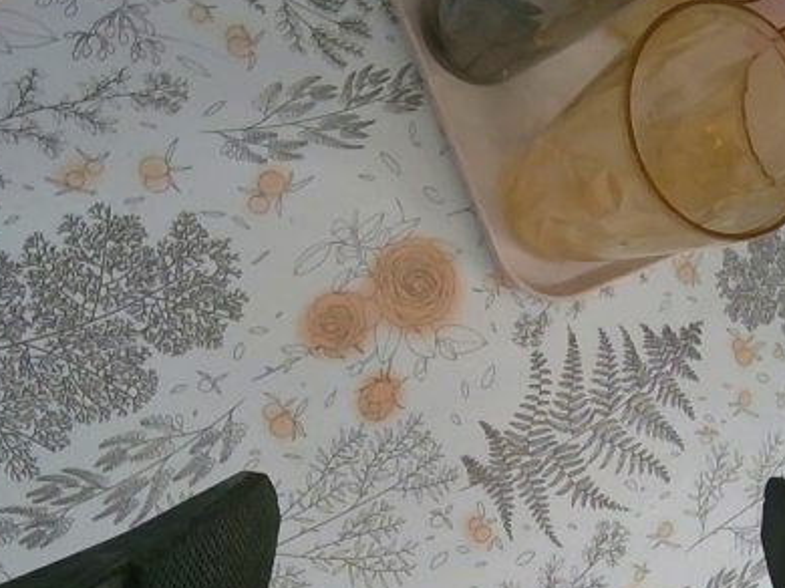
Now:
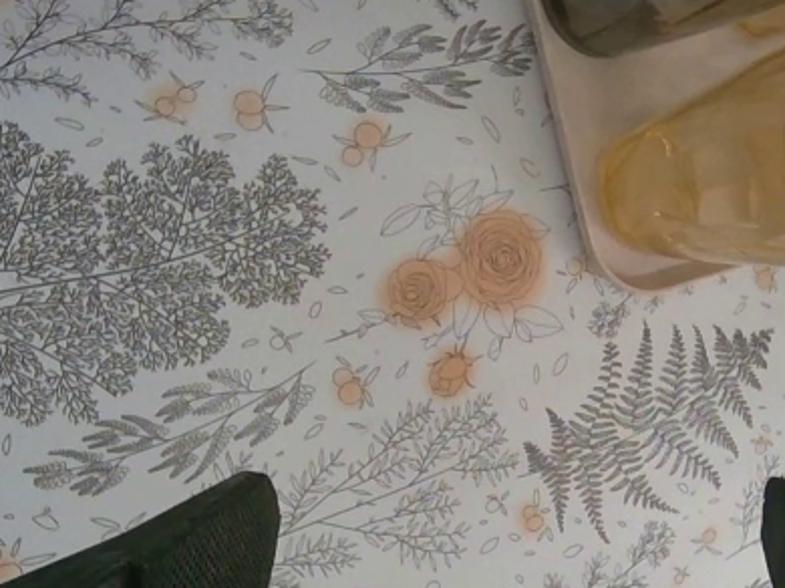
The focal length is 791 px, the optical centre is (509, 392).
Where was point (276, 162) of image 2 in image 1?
[186, 218]
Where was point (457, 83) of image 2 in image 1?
[353, 125]
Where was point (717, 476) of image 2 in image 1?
[665, 470]
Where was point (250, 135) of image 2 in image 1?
[158, 197]
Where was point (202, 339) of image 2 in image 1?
[132, 389]
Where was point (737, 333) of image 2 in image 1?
[665, 328]
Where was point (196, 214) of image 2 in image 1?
[114, 274]
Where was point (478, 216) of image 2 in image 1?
[387, 246]
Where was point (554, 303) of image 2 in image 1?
[474, 319]
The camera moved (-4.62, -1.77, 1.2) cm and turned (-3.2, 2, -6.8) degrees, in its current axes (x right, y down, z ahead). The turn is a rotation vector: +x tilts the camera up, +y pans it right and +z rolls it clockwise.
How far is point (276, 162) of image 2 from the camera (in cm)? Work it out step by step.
Same point in image 1: (186, 218)
Lens distortion: small
Without the rotation = (186, 218) rotated by (3.2, -2, 6.8) degrees = (174, 128)
Shift in x = 174 - 276 = -102 px
Pixels from centre = 174 - 509 = -335 px
Depth = (focal length * move right - pixels from centre * move ahead) / shift = (791 * (-4.62) - (-335) * 1.2) / (-102) = (-3654.42 - (-402)) / (-102) = -3252.42 / (-102) = 31.9 cm
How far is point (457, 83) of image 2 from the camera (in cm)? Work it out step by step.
Same point in image 1: (353, 125)
Lens distortion: small
Without the rotation = (353, 125) rotated by (3.2, -2, 6.8) degrees = (357, 54)
Shift in x = 357 - 457 = -100 px
Pixels from centre = 357 - 509 = -152 px
Depth = (focal length * move right - pixels from centre * move ahead) / shift = (791 * (-4.62) - (-152) * 1.2) / (-100) = (-3654.42 - (-182.4)) / (-100) = -3472.02 / (-100) = 34.7 cm
